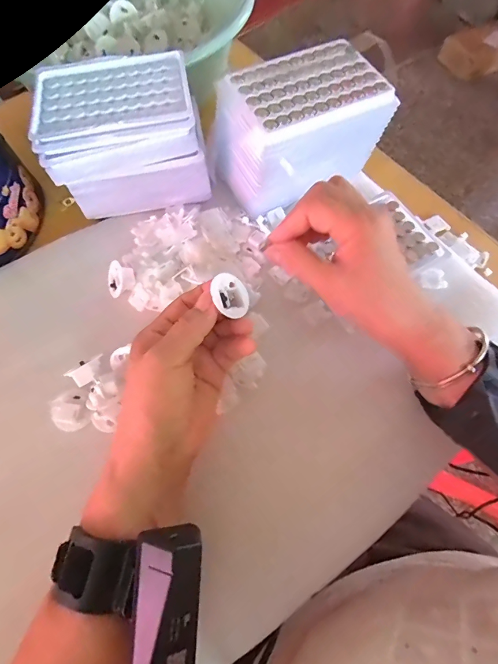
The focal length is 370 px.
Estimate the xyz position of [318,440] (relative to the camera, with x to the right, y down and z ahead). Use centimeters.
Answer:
(6.0, 9.4, 32.2)

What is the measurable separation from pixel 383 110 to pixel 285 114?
8.9 centimetres

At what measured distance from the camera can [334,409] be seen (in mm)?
327

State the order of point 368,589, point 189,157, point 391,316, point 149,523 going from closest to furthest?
1. point 149,523
2. point 391,316
3. point 368,589
4. point 189,157

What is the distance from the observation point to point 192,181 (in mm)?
354

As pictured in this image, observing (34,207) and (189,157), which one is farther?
(34,207)

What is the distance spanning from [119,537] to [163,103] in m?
0.321

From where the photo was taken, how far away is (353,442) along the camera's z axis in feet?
1.051

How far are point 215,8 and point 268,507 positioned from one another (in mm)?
579

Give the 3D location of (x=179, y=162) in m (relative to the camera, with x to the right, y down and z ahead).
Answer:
(-0.063, -0.154, 0.337)

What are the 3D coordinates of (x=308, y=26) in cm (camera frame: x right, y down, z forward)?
(27.8, -142.1, 172.6)

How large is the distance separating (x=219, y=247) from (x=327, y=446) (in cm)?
20.5

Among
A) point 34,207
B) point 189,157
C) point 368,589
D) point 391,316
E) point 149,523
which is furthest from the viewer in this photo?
point 34,207

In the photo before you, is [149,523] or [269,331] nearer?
[149,523]

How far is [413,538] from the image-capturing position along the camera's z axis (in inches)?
14.86

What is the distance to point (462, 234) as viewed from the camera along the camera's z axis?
1.220 ft

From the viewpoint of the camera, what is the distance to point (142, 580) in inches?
7.42

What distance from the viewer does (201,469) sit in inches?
11.47

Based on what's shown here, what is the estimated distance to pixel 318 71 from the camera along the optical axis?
1.046 feet

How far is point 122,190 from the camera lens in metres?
0.355

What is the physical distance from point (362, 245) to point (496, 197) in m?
1.372

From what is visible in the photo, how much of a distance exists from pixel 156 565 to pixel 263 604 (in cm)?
11.5
